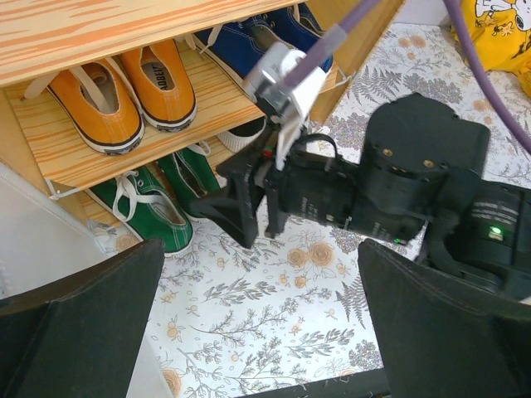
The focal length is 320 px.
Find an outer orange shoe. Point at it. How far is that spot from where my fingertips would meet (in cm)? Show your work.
Where the fingertips would meet: pixel (259, 244), depth: about 14.9 cm
Outer orange shoe: pixel (153, 66), depth: about 34.5 cm
Ahead = object depth - fingertip depth = 34.5 - 14.9 = 19.6 cm
Right of the fingertips: about -11.9 cm
Down from the fingertips: about -16.6 cm
Distance = sqrt(ahead^2 + right^2 + down^2) = sqrt(19.6^2 + (-11.9)^2 + (-16.6)^2) = 28.3 cm
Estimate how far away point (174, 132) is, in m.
0.37
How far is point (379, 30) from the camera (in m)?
0.38
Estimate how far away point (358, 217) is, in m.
0.25
